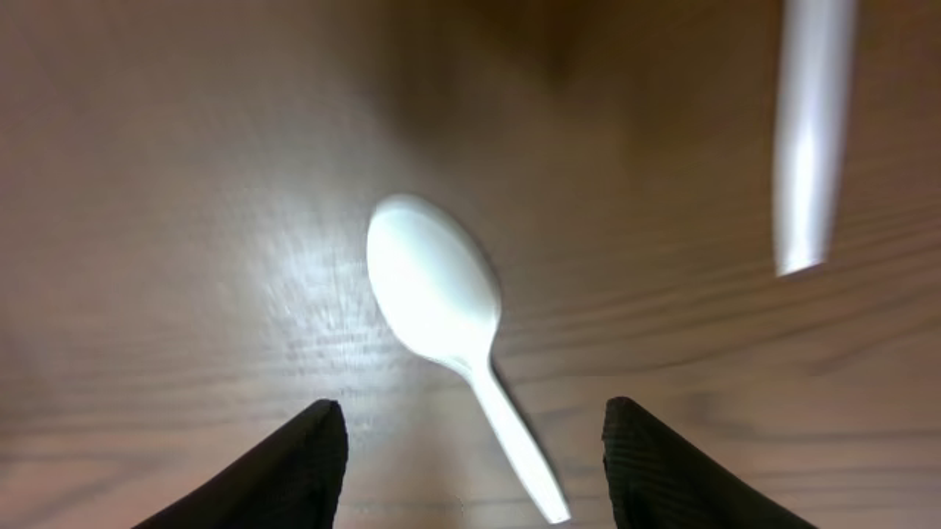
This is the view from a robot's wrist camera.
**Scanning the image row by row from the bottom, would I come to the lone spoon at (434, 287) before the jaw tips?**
No.

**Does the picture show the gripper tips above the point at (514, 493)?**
Yes.

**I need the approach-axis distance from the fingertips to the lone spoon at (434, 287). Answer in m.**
0.072 metres.

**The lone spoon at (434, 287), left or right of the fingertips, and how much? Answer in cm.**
1.1 centimetres to the left.

